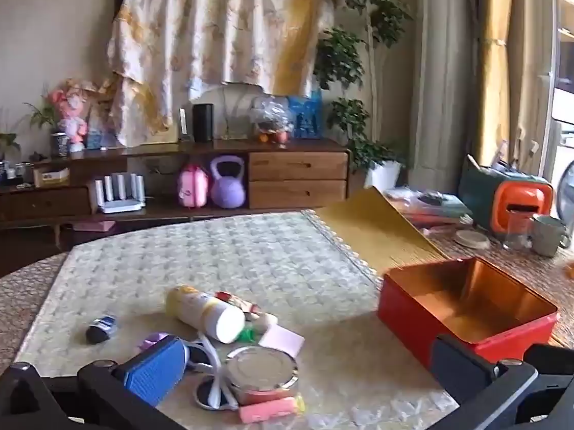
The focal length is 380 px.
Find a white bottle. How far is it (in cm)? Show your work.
Location: (202, 311)
Edges: (196, 328), (213, 295)
Apparent size = sqrt((213 - 196)^2 + (328 - 295)^2) = 37 px
Actual size ≈ 4.5 cm
Depth = focal length * actual size / apparent size = 380 * 4.5 / 37 = 46.2 cm
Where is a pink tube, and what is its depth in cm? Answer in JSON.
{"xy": [256, 412], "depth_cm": 32.8}
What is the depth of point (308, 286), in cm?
58.5
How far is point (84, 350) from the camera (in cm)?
40.4
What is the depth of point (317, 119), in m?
2.12
